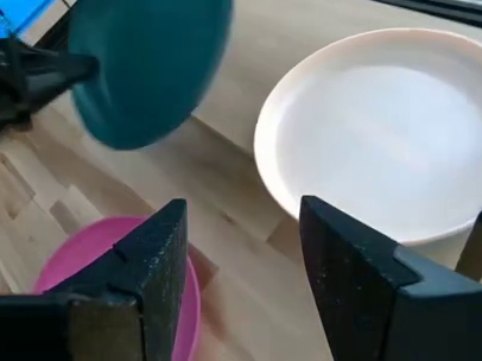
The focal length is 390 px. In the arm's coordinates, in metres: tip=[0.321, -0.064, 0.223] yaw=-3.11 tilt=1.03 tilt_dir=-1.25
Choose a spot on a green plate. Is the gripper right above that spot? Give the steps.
Green plate: at (151, 12)
Spot straight below the gripper: (361, 335)
Offset right in the image ≈ -0.095 m
Offset up in the image ≈ 0.229 m
Image right, in the arm's axes = (cos(yaw), sin(yaw)) = (cos(-3.11), sin(-3.11)) = (-1.000, -0.032)
Image up, in the arm's axes = (-sin(yaw), cos(yaw)) = (0.032, -1.000)
Move = offset right × image right + offset up × image up = -0.095 × (-1.000, -0.032) + 0.229 × (0.032, -1.000) = (0.102, -0.226) m
New position = tip + move = (0.321, -0.064) + (0.102, -0.226) = (0.423, -0.290) m
Distance to move = √(0.102² + (-0.226)²) = 0.248 m
Lined up (within 0.02 m)? 0.248 ≥ 0.02, so no
